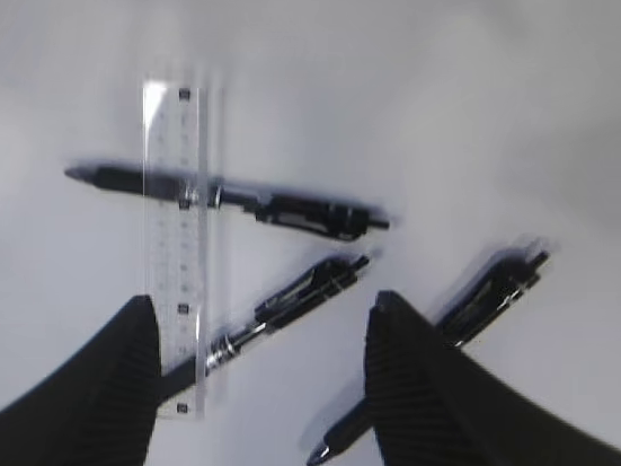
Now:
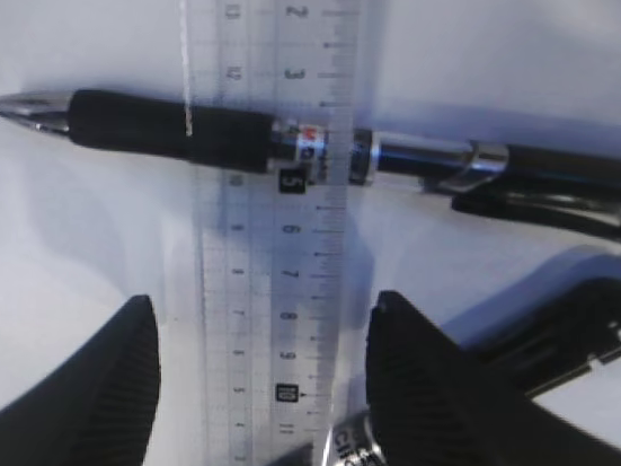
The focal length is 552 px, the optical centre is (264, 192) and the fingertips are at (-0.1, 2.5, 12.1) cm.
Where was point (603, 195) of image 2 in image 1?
[315, 214]
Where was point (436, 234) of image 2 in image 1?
[253, 232]
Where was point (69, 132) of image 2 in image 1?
[95, 183]
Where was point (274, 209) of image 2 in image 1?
[176, 216]
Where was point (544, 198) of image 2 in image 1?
[292, 216]
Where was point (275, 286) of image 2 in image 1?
[178, 251]
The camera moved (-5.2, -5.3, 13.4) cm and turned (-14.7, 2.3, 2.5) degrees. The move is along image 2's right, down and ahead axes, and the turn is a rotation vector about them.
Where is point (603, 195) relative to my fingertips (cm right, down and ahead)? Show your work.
In image 1: (315, 214)
Lens distortion: small
Corrected for the turn = (315, 214) rotated by (14.7, -2.3, -2.5) degrees = (291, 69)
Disparity in x = 291 - 603 = -312 px
Pixels from centre = 291 - 264 = 27 px
Depth = (focal length · move right - pixels from centre · move ahead) / disparity = (552 · (-5.2) - 27 · 13.4) / (-312) = (-2870.4 - 361.8) / (-312) = -3232.2 / (-312) = 10.4 cm
Right of the camera = (x - centre x) · depth / focal length = (603 - 264) · 10.4 / 552 = 6.4 cm
Down from the camera = (y - centre y) · depth / focal length = (195 - 192) · 10.4 / 552 = 0.1 cm
From the fingertips = (right, down, depth) - fingertips = (6.4, 0.1, 10.4) - (-0.1, 2.5, 12.1) = (6.5, -2.4, -1.7) cm
Between the fingers? no
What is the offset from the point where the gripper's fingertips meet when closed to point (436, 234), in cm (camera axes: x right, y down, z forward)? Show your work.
In image 1: (253, 232)
Lens distortion: small
Corrected for the turn = (253, 232) rotated by (14.7, -2.3, -2.5) degrees = (229, 90)
Disparity in x = 229 - 436 = -207 px
Pixels from centre = 229 - 264 = -35 px
Depth = (focal length · move right - pixels from centre · move ahead) / disparity = (552 · (-5.2) - (-35) · 13.4) / (-207) = (-2870.4 - (-469)) / (-207) = -2401.4 / (-207) = 11.6 cm
Right of the camera = (x - centre x) · depth / focal length = (436 - 264) · 11.6 / 552 = 3.6 cm
Down from the camera = (y - centre y) · depth / focal length = (234 - 192) · 11.6 / 552 = 0.9 cm
From the fingertips = (right, down, depth) - fingertips = (3.6, 0.9, 11.6) - (-0.1, 2.5, 12.1) = (3.7, -1.6, -0.5) cm
Between the fingers? maybe
